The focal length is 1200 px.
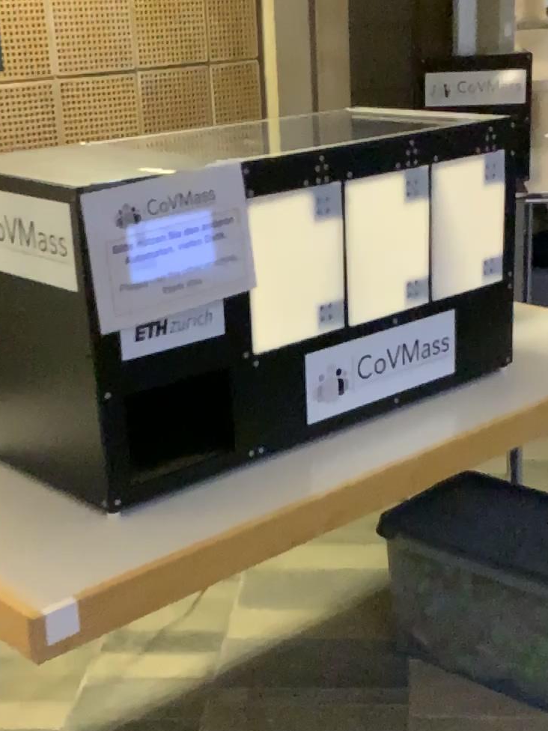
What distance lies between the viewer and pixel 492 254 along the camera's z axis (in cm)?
238

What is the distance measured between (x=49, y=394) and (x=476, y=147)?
93cm

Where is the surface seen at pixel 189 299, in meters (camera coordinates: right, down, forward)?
(-0.13, -0.10, 1.87)

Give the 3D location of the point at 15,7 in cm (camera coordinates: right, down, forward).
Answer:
(-61, -85, 286)

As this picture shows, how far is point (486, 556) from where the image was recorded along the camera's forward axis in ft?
8.39

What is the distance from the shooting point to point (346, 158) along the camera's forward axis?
2055mm

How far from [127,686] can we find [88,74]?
1.50 metres

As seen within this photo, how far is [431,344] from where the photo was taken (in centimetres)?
230

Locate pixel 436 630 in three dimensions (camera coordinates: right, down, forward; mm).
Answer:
(375, 610, 2755)

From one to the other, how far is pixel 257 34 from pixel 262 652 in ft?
5.62

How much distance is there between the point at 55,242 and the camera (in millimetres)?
1801

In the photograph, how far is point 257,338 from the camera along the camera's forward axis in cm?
202

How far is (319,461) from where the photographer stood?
2.04 meters

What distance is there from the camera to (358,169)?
2.08 meters

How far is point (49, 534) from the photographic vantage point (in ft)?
5.99
